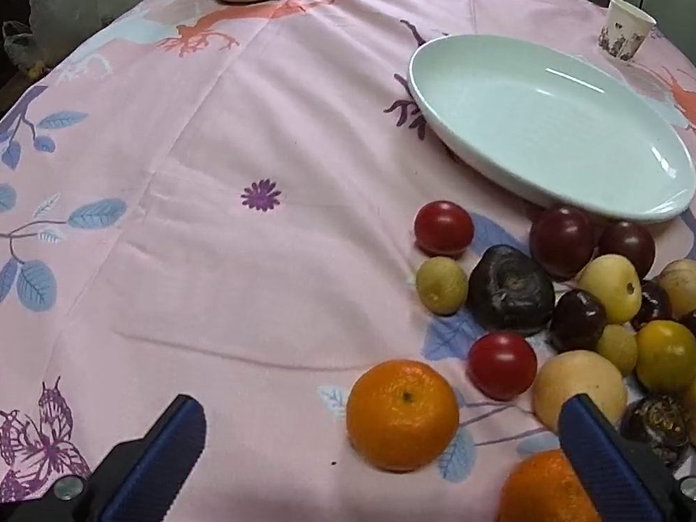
1. Which of the two, the pale round fruit seen at (570, 374) or the paper cup, is further from the camera? Answer in JSON.
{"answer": "paper cup"}
2. To grasp the red tomato seen at (499, 361), what opening width is needed, in cm? Answer in JSON.
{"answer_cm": 3.0}
